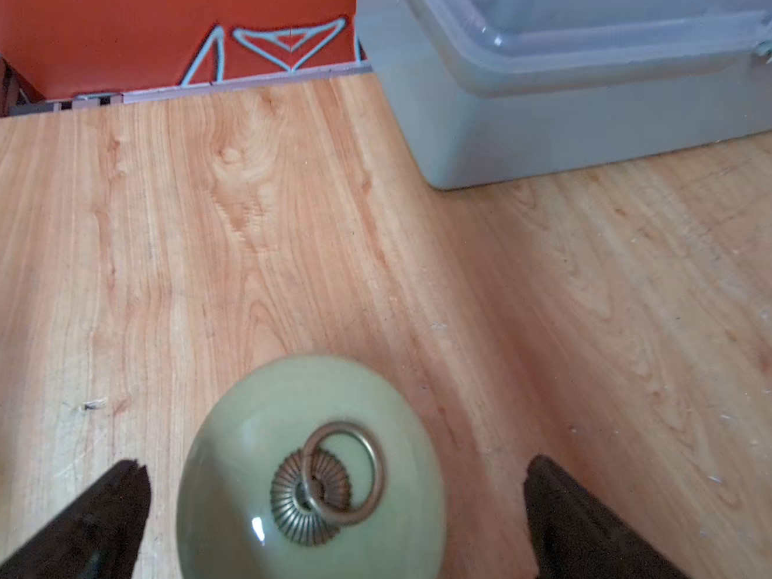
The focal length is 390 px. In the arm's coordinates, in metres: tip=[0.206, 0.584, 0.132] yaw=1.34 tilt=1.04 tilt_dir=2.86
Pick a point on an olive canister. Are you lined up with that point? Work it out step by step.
Olive canister: pixel (232, 461)
Spot straight below the gripper: (332, 484)
Error right in the picture: about -0.027 m
Error up in the picture: about 0.005 m
Picture right, in the arm's axes = (cos(yaw), sin(yaw)) = (cos(1.34), sin(1.34)) = (0.229, 0.973)
Picture up, in the arm's axes = (-sin(yaw), cos(yaw)) = (-0.973, 0.229)
Move = error right * picture right + error up * picture up = -0.027 * (0.229, 0.973) + 0.005 * (-0.973, 0.229) = (-0.011, -0.025) m
New position = tip + move = (0.206, 0.584) + (-0.011, -0.025) = (0.195, 0.559) m
Length of the move = sqrt((-0.011)^2 + (-0.025)^2) = 0.027 m
Lined up (within 0.02 m)? 0.027 >= 0.02, so no
